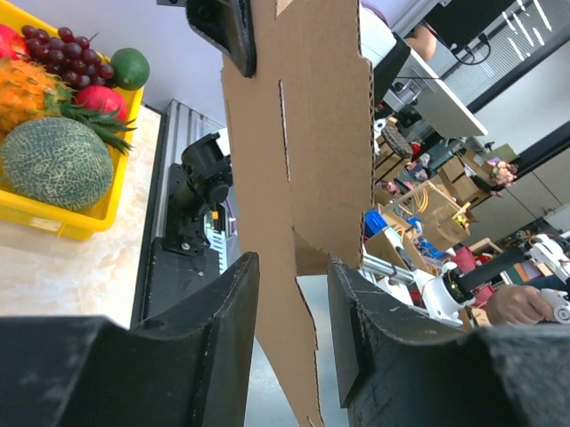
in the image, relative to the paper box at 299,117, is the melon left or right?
left

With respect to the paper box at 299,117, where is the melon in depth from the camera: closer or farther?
farther

